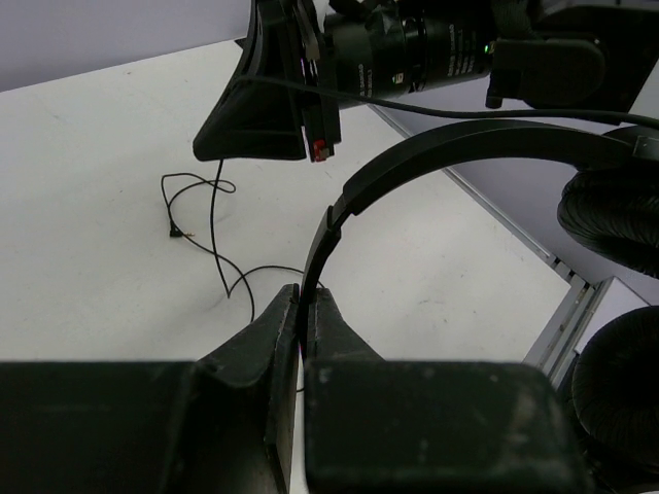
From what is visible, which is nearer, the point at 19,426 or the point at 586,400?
the point at 19,426

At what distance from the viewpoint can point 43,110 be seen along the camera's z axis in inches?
20.28

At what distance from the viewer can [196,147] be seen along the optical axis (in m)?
0.285

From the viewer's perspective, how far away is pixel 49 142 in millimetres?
494

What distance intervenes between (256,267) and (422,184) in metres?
0.318

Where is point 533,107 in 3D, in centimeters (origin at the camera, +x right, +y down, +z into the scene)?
(11.9, -8.0, 22.5)

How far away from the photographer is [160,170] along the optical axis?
51.9 centimetres

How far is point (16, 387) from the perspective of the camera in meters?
0.033

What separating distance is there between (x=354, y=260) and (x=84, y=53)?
1.549ft

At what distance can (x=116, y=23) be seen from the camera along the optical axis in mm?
557

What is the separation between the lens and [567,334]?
1.856ft

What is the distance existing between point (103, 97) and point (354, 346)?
60.8 cm

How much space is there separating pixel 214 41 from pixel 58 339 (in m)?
0.553

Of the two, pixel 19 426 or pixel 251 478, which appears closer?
pixel 19 426

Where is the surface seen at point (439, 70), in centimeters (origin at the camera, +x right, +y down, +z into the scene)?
(7.2, -11.1, 24.6)

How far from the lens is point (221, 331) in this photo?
431 mm

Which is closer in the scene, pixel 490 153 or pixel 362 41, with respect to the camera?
pixel 490 153
